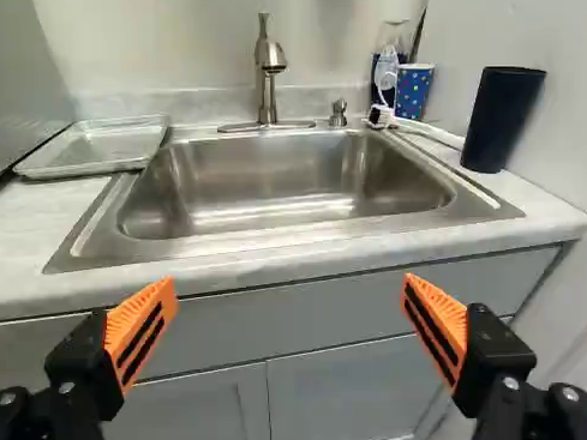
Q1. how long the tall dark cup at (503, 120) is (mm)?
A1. 173 mm

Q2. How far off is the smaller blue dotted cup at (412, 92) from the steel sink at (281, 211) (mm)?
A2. 447 mm

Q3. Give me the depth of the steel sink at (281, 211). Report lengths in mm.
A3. 783 mm

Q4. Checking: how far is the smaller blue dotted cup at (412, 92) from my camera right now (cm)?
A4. 71.1 cm

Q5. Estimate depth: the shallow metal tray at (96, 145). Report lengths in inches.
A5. 26.6 in

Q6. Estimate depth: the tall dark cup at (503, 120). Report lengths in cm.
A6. 47.2 cm

